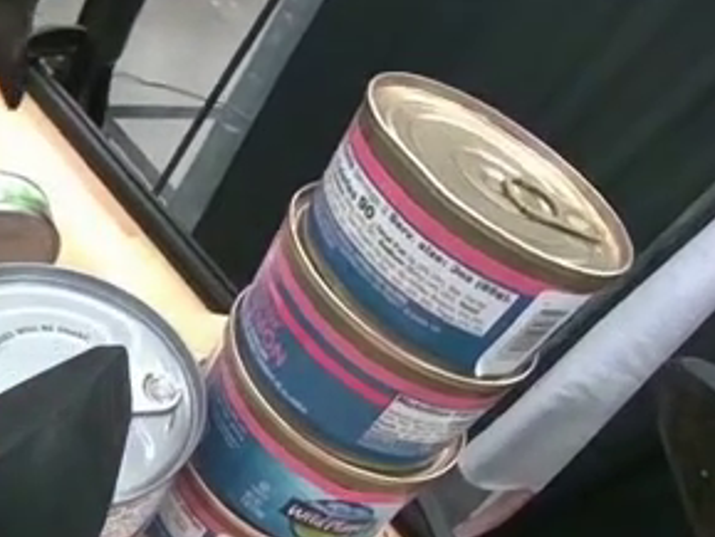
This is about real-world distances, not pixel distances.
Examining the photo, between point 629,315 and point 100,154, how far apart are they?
0.929 m

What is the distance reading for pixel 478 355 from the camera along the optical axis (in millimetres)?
209

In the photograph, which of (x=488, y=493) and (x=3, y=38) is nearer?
(x=3, y=38)

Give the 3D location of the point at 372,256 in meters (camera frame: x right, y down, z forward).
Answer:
(0.003, -0.003, 0.202)

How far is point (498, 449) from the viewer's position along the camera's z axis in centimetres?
148.5

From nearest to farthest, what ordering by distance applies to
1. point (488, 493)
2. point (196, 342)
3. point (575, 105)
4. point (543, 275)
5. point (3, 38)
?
point (543, 275)
point (3, 38)
point (196, 342)
point (575, 105)
point (488, 493)

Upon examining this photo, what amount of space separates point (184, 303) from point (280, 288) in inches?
15.71

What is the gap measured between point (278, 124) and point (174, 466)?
54.65 inches

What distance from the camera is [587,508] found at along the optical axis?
1396mm

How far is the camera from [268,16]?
4.981 ft

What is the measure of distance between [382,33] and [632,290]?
61.4 cm

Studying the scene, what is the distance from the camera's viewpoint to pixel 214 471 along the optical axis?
0.241m

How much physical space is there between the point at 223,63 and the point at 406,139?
123.09 inches

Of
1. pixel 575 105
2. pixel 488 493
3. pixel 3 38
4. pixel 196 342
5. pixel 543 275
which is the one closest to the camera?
pixel 543 275

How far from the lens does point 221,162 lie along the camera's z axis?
165.6cm

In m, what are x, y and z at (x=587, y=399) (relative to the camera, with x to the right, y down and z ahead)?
(0.379, 0.216, 1.346)

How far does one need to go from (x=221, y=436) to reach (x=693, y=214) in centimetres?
116.1

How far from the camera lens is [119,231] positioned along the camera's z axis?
627mm

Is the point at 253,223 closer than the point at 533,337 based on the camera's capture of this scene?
No

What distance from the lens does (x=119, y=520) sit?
0.206m

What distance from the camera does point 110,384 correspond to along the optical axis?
0.096m

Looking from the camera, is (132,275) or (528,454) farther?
(528,454)

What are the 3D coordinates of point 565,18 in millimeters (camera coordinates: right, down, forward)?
(329, -398, 1274)
